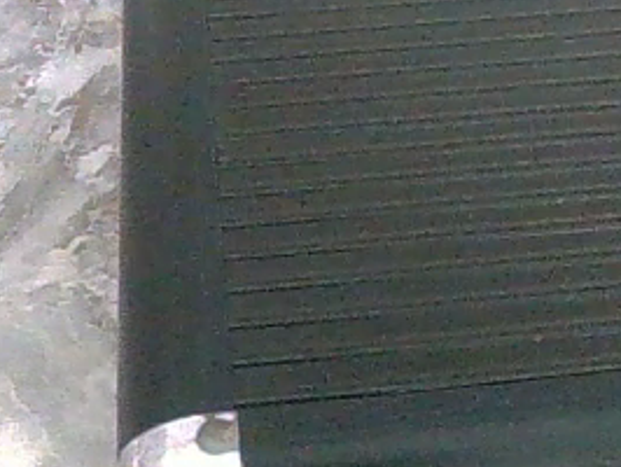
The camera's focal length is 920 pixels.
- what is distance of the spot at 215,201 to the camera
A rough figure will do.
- about 11 cm
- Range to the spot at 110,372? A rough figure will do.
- about 18 cm
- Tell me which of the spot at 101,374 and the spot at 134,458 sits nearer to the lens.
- the spot at 134,458
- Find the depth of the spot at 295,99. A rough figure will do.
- about 12 cm
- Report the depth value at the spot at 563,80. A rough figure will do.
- about 12 cm
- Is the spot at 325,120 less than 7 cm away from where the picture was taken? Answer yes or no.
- no
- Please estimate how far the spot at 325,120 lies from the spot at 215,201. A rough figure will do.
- about 2 cm
